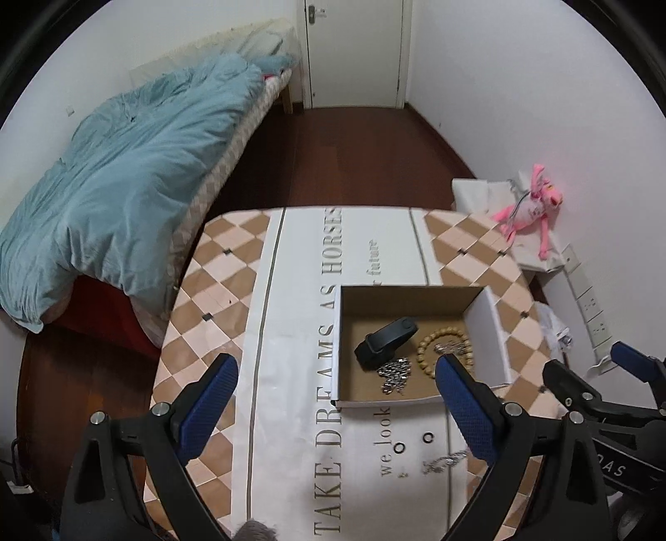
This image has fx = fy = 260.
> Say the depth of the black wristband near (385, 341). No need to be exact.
roughly 25 centimeters
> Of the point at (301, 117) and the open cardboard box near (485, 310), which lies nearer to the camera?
the open cardboard box near (485, 310)
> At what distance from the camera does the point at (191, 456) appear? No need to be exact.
roughly 6 centimeters
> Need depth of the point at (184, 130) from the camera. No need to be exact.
roughly 46 centimeters
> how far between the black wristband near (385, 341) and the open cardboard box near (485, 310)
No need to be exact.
roughly 13 centimeters
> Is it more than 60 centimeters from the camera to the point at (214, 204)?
yep
